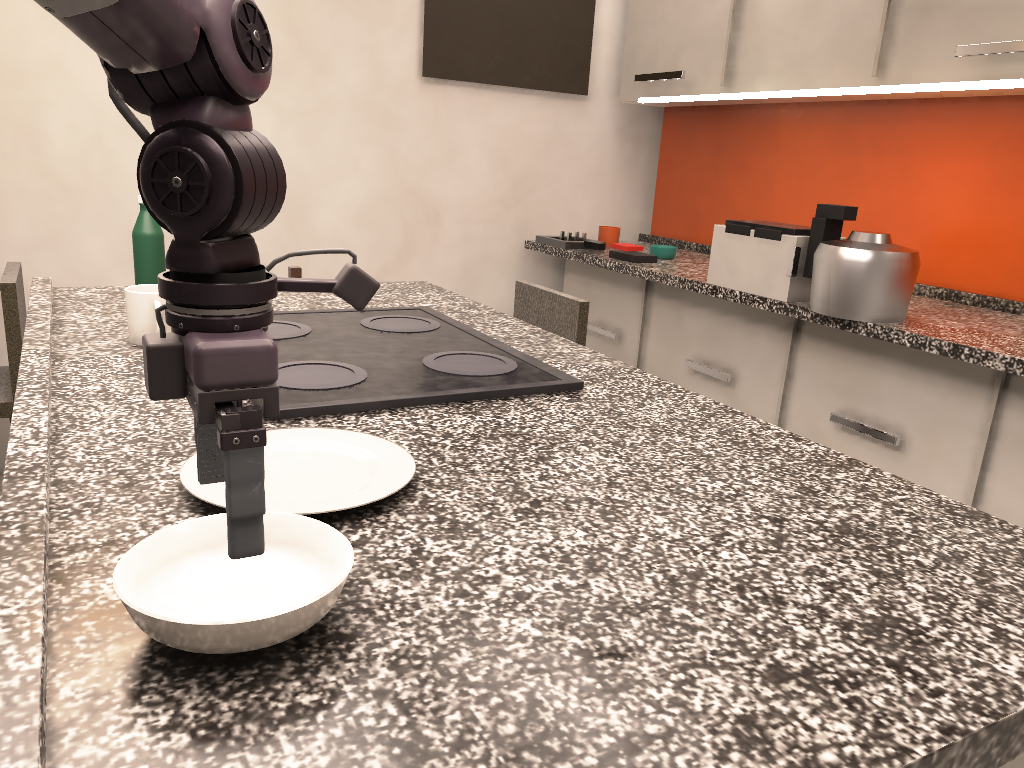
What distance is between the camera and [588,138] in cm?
387.5

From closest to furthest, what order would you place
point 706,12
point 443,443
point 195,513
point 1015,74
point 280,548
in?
point 280,548, point 195,513, point 443,443, point 1015,74, point 706,12

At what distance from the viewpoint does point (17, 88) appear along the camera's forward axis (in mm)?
2736

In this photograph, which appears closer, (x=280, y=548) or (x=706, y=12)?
(x=280, y=548)

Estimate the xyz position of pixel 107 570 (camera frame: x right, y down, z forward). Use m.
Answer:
(-0.358, 0.165, 0.702)

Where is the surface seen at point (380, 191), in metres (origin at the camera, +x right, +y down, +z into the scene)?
(-0.571, -0.836, 3.448)

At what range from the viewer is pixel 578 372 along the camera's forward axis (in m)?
1.467

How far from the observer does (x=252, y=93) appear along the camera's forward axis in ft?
1.494

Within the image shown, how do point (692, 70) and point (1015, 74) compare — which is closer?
point (1015, 74)

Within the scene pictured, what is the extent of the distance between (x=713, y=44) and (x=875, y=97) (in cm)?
72.3

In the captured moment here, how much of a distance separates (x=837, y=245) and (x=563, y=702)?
1.957 meters

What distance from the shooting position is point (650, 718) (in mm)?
560

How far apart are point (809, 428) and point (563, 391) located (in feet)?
5.322

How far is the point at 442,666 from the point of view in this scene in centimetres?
60.1

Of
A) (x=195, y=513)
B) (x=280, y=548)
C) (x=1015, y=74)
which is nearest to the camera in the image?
(x=280, y=548)

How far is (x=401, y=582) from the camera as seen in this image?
2.344ft

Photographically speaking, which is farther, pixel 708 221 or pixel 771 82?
pixel 708 221

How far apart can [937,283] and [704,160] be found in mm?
1297

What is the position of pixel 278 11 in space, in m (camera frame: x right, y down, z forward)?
(-0.901, -1.438, 3.063)

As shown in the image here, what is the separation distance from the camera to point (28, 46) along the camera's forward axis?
2.719m

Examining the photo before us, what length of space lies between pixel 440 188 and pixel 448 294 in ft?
5.032

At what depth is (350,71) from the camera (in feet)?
10.669

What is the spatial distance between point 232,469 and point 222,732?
0.191 m
